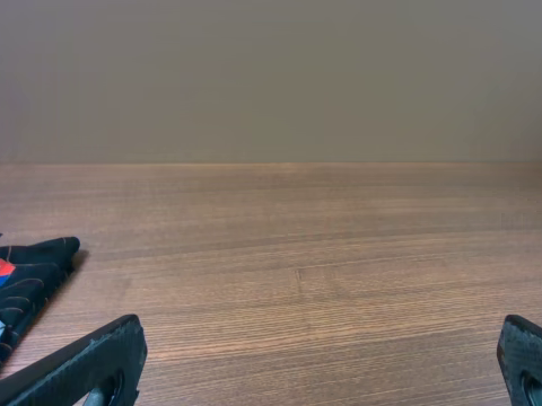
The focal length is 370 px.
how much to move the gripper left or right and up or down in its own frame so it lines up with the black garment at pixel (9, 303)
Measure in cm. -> left by 25.1 centimeters; down by 12.6 centimeters
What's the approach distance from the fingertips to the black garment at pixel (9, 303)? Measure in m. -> 0.153 meters
